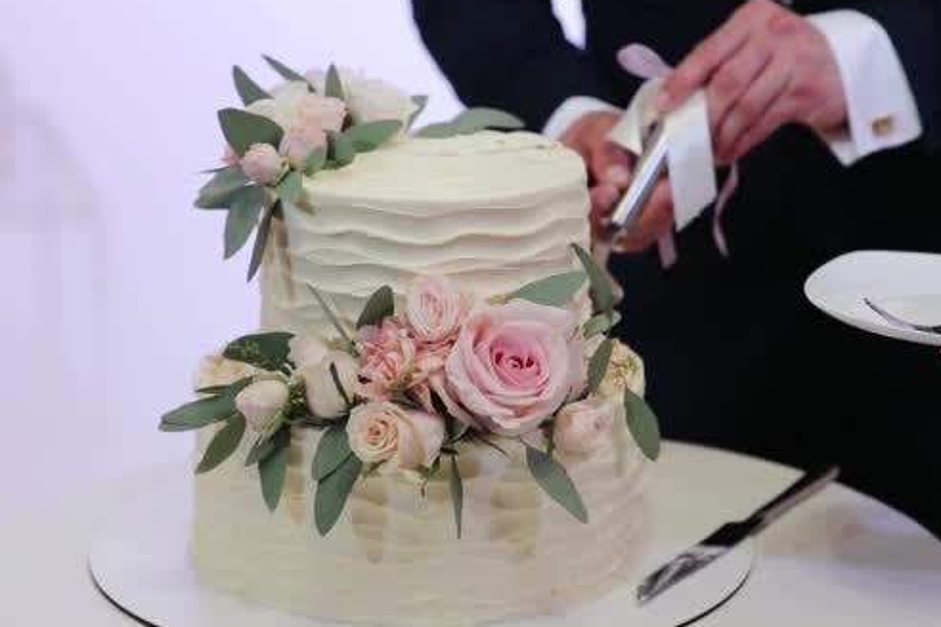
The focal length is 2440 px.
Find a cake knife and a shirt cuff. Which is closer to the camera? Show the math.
Cake knife: pixel (733, 534), depth ≈ 148.2 cm
Shirt cuff: pixel (869, 86), depth ≈ 166.7 cm
Depths: 148.2 < 166.7
Closer to the camera: cake knife
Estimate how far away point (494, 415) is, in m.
1.316
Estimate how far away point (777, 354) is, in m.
1.862
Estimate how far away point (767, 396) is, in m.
1.876
